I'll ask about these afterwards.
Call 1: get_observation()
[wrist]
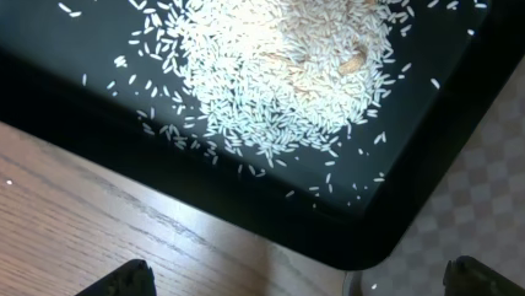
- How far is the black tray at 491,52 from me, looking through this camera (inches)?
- 8.5 in
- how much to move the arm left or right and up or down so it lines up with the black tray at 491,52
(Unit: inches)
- Right 4.2 in; up 0.8 in
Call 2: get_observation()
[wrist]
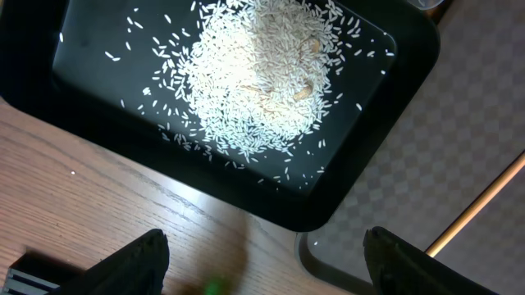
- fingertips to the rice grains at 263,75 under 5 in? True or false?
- False
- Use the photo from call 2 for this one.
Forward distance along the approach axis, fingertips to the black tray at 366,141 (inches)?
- 5.2 in
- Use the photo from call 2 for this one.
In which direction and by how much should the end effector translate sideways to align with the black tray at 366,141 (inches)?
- Right 3.4 in
